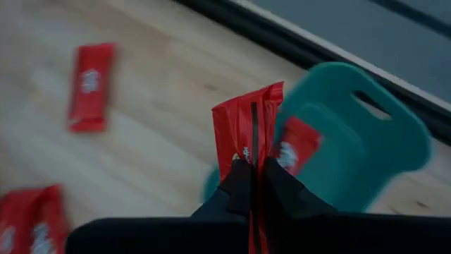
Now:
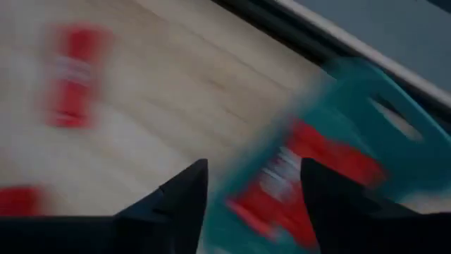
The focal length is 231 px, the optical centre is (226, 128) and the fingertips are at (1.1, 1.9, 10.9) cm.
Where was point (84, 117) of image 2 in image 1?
[100, 120]
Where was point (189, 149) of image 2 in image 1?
[192, 147]
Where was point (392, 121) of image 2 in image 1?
[369, 109]
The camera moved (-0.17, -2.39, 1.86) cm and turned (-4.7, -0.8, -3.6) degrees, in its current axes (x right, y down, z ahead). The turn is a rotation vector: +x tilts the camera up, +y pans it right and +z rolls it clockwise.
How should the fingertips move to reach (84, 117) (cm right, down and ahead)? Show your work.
Match in image 1: (100, 120)
Lens distortion: small
Without the rotation = (100, 120) rotated by (4.7, 0.8, 3.6) degrees = (105, 93)
Shift in y = 93 − 117 = -24 px
Pixels from centre = 93 − 128 = -35 px
Depth = (focal length × move down − pixels from centre × move ahead) / shift = (231 × (-2.39) − (-35) × 1.86) / (-24) = (-552.09 − (-65.1)) / (-24) = -486.99 / (-24) = 20.3 cm
Right of the camera = (x − centre x) × depth / focal length = (84 − 226) × 20.3 / 231 = -12.5 cm
Down from the camera = (y − centre y) × depth / focal length = (117 − 128) × 20.3 / 231 = -1.0 cm
Offset = (right, down, depth) − fingertips = (-12.5, -1.0, 20.3) − (1.1, 1.9, 10.9) = (-13.6, -2.9, 9.4) cm
Between the fingers? no
